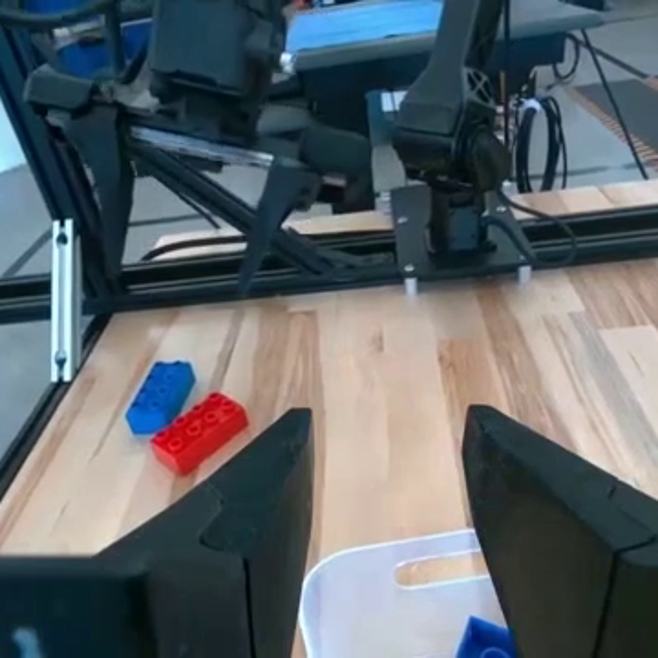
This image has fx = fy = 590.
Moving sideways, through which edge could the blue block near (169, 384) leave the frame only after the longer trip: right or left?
Right

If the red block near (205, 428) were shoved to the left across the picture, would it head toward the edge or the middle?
The edge

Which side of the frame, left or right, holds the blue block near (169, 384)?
Left

